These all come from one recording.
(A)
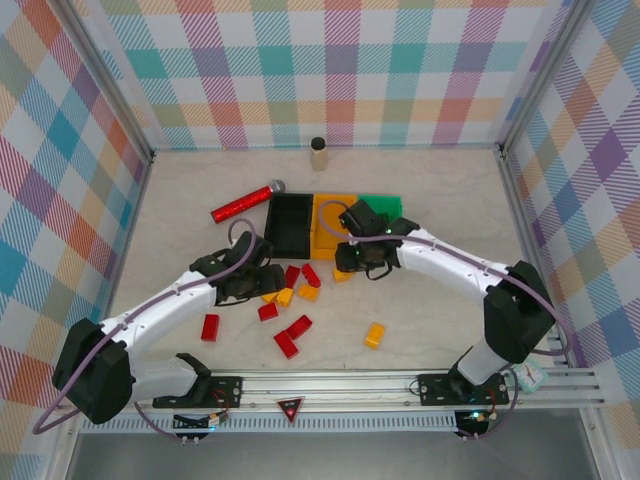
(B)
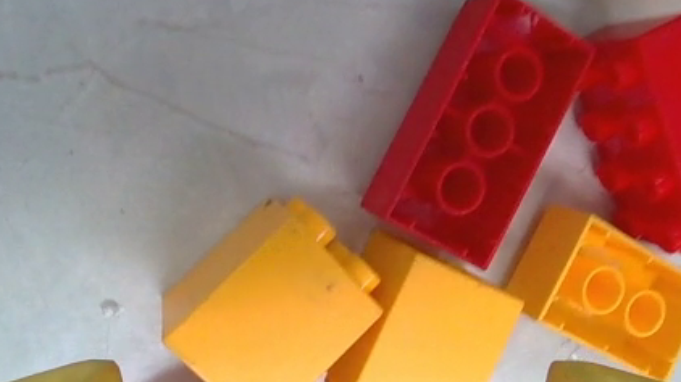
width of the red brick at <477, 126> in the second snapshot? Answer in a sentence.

I'd put it at 3.5 centimeters.

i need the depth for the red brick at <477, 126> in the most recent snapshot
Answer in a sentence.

I'd say 16.0 centimeters.

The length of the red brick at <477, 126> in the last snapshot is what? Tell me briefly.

6.4 centimeters or so.

